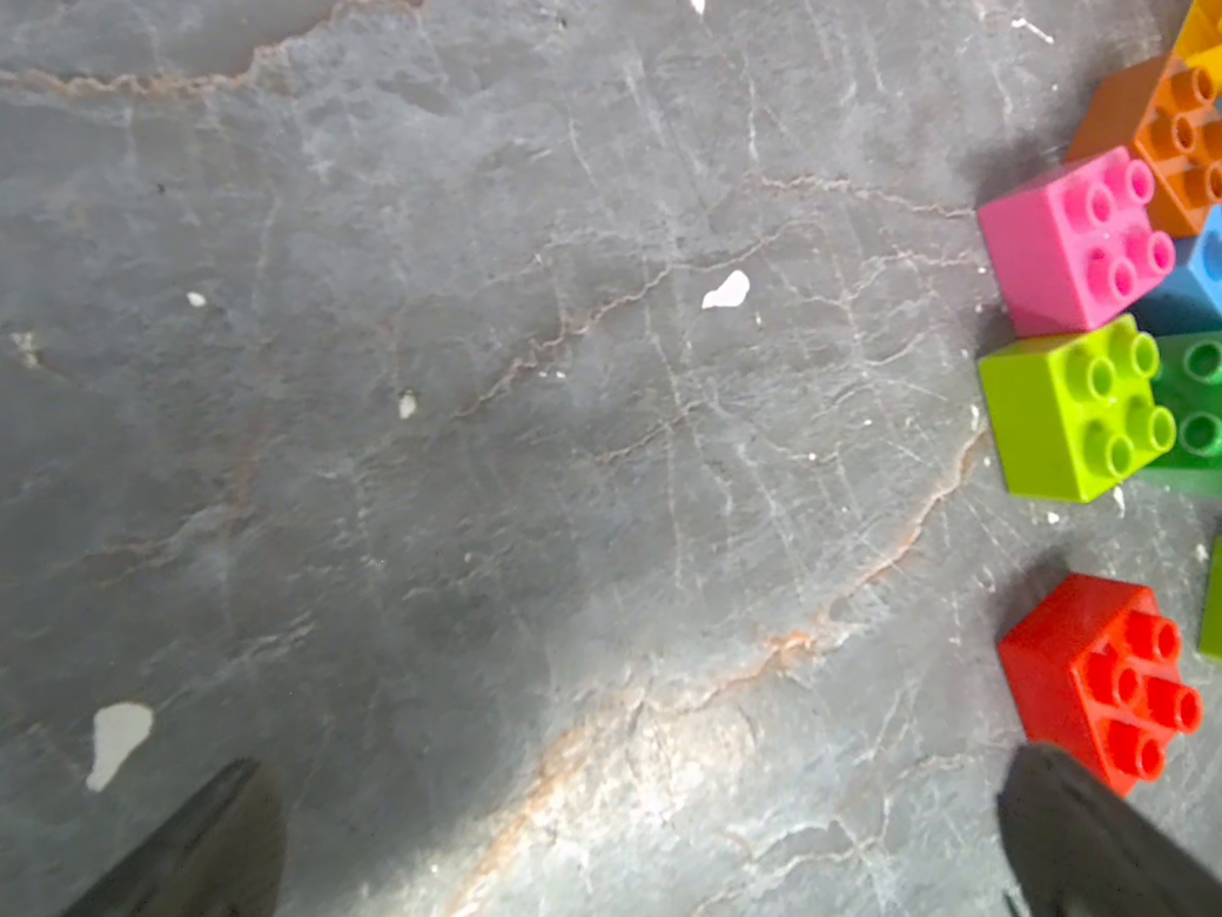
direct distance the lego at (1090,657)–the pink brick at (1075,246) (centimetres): 8.3
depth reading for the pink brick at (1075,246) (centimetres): 17.5
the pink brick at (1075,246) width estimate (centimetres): 3.8
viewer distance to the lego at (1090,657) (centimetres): 17.1
